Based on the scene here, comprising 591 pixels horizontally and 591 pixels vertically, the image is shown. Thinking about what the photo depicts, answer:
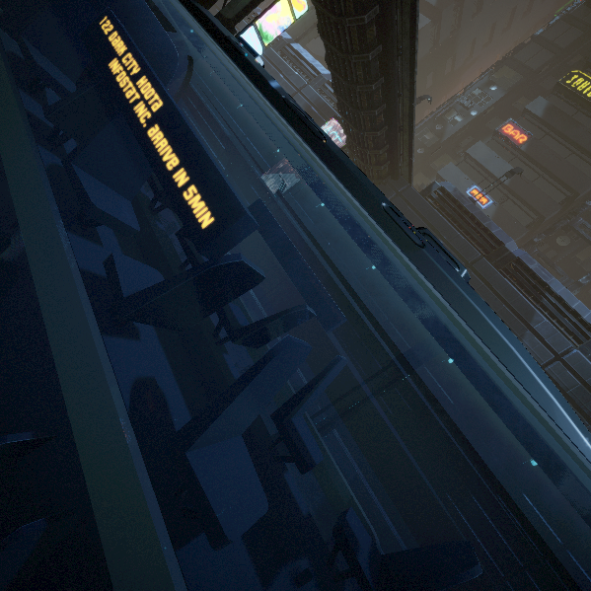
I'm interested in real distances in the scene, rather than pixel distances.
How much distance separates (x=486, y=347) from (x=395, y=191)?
20.1 metres

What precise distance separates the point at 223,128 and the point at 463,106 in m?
23.6

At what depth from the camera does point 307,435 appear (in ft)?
9.04

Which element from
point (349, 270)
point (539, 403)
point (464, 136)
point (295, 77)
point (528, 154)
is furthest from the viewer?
point (464, 136)

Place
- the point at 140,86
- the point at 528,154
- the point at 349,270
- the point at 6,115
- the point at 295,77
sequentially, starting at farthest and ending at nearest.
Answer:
1. the point at 528,154
2. the point at 295,77
3. the point at 349,270
4. the point at 6,115
5. the point at 140,86

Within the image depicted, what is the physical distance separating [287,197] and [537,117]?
78.2 ft

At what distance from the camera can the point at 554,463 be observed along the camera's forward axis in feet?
4.97

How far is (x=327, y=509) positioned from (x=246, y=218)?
39.2 ft

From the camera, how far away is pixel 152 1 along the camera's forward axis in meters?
34.2

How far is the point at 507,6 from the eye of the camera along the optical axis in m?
40.0

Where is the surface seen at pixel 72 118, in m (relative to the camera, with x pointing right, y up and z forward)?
(-1.78, 1.41, 2.55)

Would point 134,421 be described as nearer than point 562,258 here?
Yes

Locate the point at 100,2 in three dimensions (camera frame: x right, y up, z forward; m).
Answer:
(-2.47, 3.70, 4.05)

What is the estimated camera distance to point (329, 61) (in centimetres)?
1398

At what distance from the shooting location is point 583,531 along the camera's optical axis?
13.2 meters

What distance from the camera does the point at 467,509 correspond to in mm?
14469

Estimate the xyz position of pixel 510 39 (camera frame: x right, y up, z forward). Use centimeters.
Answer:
(3048, 3618, 4519)

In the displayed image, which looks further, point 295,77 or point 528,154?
point 528,154

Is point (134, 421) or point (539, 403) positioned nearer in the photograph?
point (539, 403)

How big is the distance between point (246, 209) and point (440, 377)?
17583 millimetres

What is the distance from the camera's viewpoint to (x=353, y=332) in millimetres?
18199

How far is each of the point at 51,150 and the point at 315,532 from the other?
392 cm

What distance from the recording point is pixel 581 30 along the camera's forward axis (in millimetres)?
29603
